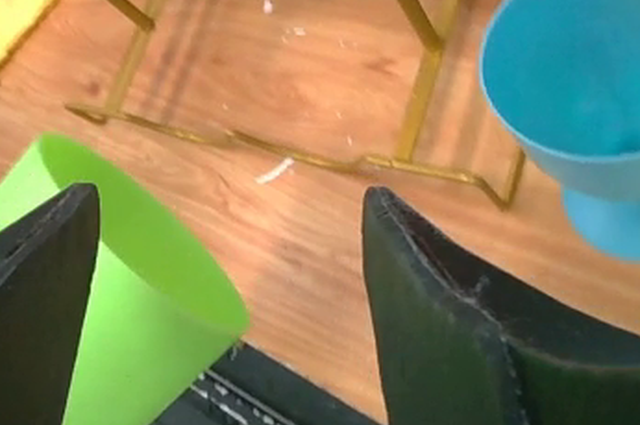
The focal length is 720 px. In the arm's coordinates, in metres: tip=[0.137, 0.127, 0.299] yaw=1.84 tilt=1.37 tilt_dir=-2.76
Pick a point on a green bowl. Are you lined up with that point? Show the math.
Green bowl: at (167, 311)
Going straight down, the gripper lands at: (517, 371)
Offset right in the picture ≈ -0.031 m
Offset up in the picture ≈ -0.014 m (measured in the arm's xy plane; from this camera angle, the point appears above the landing spot)
Picture right, in the arm's axes = (cos(yaw), sin(yaw)) = (cos(1.84), sin(1.84)) = (-0.266, 0.964)
Picture up, in the arm's axes = (-sin(yaw), cos(yaw)) = (-0.964, -0.266)
Move = offset right × picture right + offset up × picture up = -0.031 × (-0.266, 0.964) + (-0.014) × (-0.964, -0.266) = (0.022, -0.026) m
New position = tip + move = (0.137, 0.127) + (0.022, -0.026) = (0.159, 0.101) m
Distance to move = √(0.022² + (-0.026)²) = 0.034 m
Lined up (within 0.02 m)? 0.034 ≥ 0.02, so no
